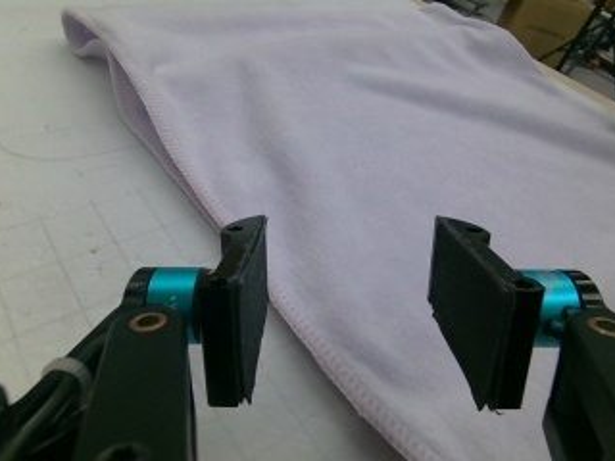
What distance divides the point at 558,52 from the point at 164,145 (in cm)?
286.5

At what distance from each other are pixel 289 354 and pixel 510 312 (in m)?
0.09

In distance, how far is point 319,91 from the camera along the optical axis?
26.6 cm

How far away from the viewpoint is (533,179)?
0.903 ft

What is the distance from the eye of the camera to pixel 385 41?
1.125ft

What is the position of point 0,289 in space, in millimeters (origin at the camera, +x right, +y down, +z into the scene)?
(-102, 20, 139)

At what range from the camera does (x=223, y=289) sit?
7.3 cm

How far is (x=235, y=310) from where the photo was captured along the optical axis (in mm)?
73

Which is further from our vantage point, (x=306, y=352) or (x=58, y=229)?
(x=58, y=229)

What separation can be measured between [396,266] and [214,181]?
0.09 m

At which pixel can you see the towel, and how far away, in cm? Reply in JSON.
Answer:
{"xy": [383, 193], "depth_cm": 21.7}

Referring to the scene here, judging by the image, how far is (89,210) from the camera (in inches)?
6.72

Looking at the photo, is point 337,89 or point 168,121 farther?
point 337,89

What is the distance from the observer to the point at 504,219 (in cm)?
23.4

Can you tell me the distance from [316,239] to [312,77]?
140mm

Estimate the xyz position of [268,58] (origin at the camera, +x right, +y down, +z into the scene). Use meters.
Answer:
(-0.025, -0.110, 0.267)

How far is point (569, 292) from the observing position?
3.01 inches
